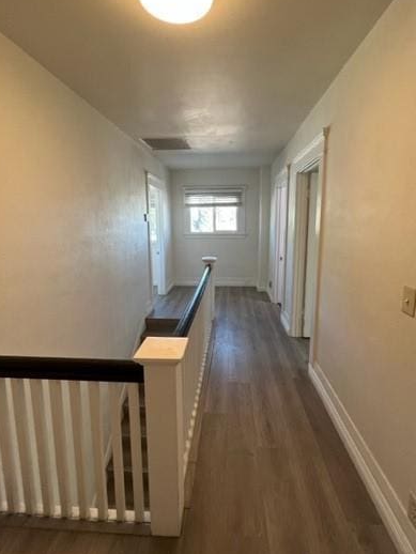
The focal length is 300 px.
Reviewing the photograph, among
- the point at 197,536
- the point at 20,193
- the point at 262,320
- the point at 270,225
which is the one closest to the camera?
the point at 197,536

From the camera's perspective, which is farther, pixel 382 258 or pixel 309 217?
pixel 309 217

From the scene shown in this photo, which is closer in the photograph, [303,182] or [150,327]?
[303,182]

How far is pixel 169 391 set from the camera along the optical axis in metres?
1.22

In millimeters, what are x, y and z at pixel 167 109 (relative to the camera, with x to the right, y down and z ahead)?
(-376, -1561, 2692)

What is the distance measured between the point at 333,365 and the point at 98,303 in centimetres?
207

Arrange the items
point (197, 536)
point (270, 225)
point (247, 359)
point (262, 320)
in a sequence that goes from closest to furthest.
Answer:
1. point (197, 536)
2. point (247, 359)
3. point (262, 320)
4. point (270, 225)

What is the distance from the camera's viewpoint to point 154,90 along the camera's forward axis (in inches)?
89.2

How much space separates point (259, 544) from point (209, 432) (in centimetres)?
77

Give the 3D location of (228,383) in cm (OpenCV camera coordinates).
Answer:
(18, 93, 270)

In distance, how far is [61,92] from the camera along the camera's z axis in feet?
6.89

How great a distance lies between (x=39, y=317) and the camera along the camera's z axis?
6.28 feet

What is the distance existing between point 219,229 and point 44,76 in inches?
182

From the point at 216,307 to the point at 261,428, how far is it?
2.89 metres

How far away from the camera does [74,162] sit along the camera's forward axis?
2.32 m

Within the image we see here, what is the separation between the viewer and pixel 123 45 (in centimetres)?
164

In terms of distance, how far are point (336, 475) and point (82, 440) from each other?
4.52ft

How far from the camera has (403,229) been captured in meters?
1.28

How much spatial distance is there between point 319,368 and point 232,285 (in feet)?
13.1

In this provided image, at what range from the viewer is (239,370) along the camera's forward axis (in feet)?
9.57

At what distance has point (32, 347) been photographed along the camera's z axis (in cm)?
185

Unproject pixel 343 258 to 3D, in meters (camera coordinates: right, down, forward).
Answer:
(0.91, -0.13, 1.99)

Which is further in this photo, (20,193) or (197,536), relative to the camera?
(20,193)
